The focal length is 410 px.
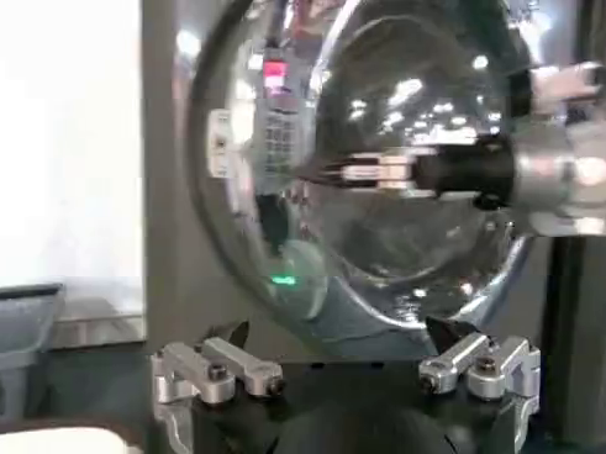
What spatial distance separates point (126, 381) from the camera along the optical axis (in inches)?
40.47

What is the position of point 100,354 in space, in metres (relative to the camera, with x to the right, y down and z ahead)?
(-0.573, 0.363, 1.174)

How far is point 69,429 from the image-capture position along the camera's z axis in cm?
48.6

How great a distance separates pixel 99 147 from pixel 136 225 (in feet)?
0.763

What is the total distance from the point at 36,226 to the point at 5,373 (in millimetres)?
580

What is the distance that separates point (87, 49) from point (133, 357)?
32.67 inches

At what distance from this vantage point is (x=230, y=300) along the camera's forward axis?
550 mm

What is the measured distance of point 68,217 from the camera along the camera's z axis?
113.5 cm

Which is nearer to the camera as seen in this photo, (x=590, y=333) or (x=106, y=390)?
(x=590, y=333)

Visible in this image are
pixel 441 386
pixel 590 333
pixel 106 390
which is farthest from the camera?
pixel 106 390

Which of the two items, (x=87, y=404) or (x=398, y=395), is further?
(x=87, y=404)

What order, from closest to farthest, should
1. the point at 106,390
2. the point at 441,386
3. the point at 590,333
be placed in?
the point at 441,386 → the point at 590,333 → the point at 106,390

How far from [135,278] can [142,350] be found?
21.2cm

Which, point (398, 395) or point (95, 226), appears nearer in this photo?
point (398, 395)

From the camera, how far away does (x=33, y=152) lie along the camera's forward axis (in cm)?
107.2

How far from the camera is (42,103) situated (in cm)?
105.4

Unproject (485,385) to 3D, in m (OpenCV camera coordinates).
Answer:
(0.067, 0.058, 0.146)

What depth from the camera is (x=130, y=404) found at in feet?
3.082

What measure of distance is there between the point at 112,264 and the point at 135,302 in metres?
0.133

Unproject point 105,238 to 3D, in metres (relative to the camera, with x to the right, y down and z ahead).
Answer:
(-0.562, 0.033, 1.181)

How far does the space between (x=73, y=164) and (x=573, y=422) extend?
1298 millimetres

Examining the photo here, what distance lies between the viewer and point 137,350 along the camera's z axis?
1.191 m

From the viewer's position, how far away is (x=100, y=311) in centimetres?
122.0
